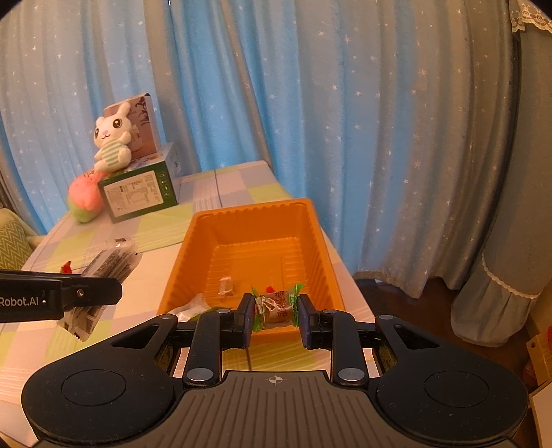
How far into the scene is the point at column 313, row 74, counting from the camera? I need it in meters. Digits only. 0.718
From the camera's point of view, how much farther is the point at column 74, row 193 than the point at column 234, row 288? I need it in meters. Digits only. 0.212
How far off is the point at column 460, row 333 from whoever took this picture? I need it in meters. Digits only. 0.959
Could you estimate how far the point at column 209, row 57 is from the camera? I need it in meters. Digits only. 0.720
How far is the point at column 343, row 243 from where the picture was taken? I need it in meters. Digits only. 1.130
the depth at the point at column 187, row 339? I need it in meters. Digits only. 0.085
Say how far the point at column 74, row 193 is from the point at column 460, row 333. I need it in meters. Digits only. 1.669
